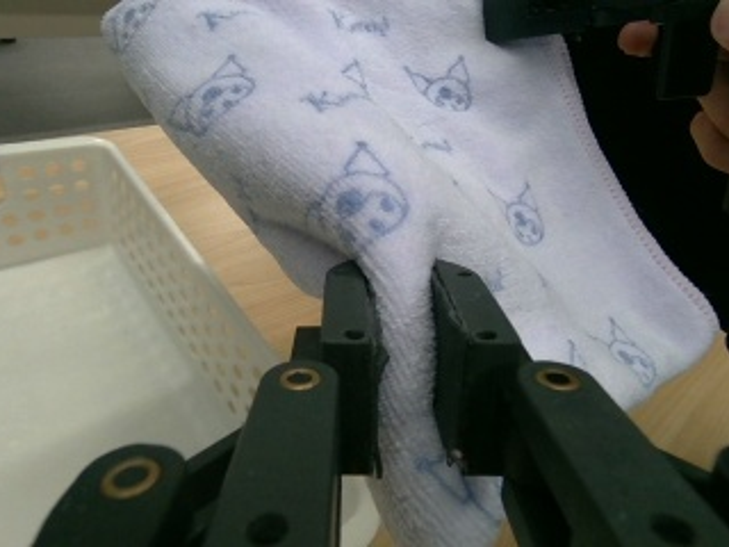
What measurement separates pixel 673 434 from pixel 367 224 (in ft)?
1.182

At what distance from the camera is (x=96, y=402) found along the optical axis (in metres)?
0.267

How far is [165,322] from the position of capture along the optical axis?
1.011 feet

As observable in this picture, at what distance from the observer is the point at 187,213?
409 mm

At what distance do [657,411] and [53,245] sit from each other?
45.0 centimetres

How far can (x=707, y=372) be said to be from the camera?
0.420 m

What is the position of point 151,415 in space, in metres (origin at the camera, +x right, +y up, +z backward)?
(-0.118, -0.079, -0.269)

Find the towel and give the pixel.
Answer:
(456, 149)

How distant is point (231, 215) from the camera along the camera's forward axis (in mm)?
420

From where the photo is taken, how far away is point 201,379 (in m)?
0.285

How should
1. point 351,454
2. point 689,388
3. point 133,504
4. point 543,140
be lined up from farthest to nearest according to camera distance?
point 689,388, point 543,140, point 351,454, point 133,504

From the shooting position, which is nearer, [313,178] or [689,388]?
[313,178]

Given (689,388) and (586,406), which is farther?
(689,388)

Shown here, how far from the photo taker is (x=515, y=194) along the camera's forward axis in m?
0.192

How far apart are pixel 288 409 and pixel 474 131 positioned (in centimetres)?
16.2

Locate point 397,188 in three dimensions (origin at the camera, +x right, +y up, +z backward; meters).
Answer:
(0.007, 0.019, -0.111)

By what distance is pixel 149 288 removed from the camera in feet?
1.037

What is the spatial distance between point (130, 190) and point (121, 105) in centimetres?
155.6

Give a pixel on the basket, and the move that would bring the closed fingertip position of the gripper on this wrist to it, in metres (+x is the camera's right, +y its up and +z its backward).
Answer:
[71,229], offset (-0.207, 0.038, -0.217)
